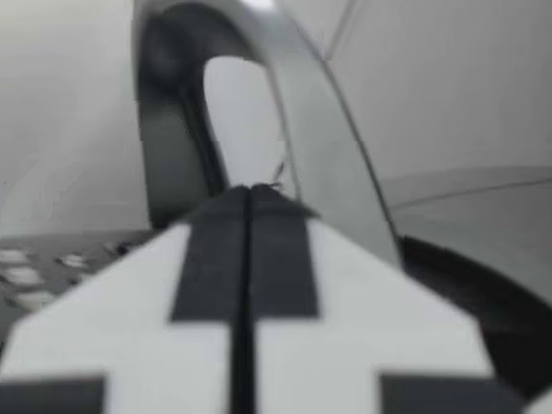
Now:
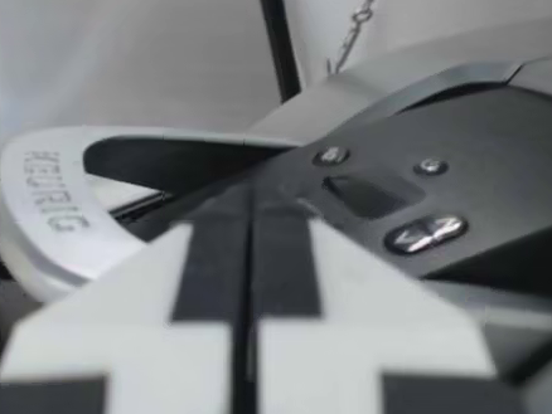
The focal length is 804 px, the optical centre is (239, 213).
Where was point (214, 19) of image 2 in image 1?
[120, 194]
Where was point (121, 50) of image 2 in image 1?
[25, 225]
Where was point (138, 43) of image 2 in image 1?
[42, 217]
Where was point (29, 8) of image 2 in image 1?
out of view
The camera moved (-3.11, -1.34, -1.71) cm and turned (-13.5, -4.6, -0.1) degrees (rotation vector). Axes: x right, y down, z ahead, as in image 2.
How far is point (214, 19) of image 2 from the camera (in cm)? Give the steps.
Same point in image 1: (120, 194)
Lens distortion: small
With the camera's turn undone = (120, 194) rotated by (13.5, 4.6, 0.1) degrees = (183, 1)
Disparity in x = 183 - 214 = -31 px
Pixels from centre = 183 - 239 = -56 px
Depth = (focal length * move right - pixels from centre * move ahead) / disparity = (804 * (-3.11) - (-56) * (-1.71)) / (-31) = (-2500.44 - 95.76) / (-31) = -2596.2 / (-31) = 83.7 cm
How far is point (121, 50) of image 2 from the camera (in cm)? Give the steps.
Same point in image 1: (25, 225)
Lens distortion: small
With the camera's turn undone = (25, 225) rotated by (13.5, 4.6, 0.1) degrees = (89, 34)
Disparity in x = 89 - 121 = -32 px
Pixels from centre = 89 - 239 = -150 px
Depth = (focal length * move right - pixels from centre * move ahead) / disparity = (804 * (-3.11) - (-150) * (-1.71)) / (-32) = (-2500.44 - 256.5) / (-32) = -2756.94 / (-32) = 86.2 cm
